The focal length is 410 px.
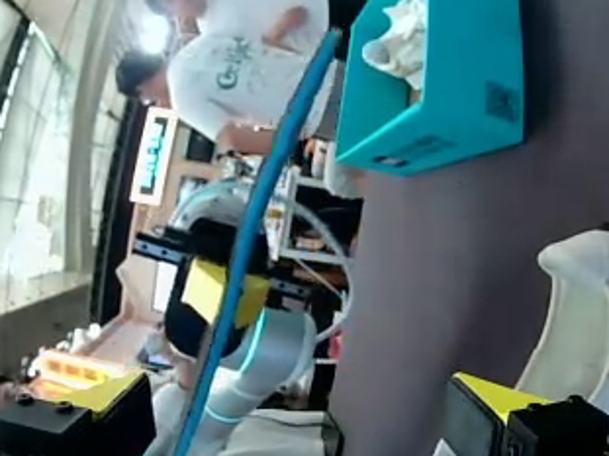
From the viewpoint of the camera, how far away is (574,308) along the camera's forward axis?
9.48 inches

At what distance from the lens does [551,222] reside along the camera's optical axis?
0.37 metres

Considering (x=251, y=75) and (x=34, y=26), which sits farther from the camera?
(x=34, y=26)

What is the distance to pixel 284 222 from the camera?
2680 millimetres

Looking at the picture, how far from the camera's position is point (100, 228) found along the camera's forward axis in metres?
7.07

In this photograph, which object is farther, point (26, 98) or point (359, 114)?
point (26, 98)

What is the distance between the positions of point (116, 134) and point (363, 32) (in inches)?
292.51

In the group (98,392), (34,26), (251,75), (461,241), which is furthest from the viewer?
(34,26)

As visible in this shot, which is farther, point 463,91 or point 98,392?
point 463,91

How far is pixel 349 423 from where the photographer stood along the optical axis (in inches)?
32.33

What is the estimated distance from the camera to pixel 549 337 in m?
0.25

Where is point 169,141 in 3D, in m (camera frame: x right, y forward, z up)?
(-2.490, 7.222, 1.595)

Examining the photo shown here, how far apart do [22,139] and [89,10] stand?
2.31 meters

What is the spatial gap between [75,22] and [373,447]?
7.06m

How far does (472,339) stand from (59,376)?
5613 mm

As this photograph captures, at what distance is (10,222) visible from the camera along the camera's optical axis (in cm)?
531.2

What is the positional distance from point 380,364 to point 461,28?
0.59m

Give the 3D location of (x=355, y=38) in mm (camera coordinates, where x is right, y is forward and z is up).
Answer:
(102, 758, 379)

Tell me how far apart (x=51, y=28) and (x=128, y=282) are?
4734mm

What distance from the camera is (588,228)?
31.6 centimetres

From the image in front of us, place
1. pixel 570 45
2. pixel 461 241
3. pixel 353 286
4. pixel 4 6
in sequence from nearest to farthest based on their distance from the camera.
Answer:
pixel 570 45 < pixel 461 241 < pixel 353 286 < pixel 4 6

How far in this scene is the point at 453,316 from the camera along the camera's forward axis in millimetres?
529

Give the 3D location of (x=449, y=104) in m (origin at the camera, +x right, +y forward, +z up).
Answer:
(0.154, 0.405, 0.131)
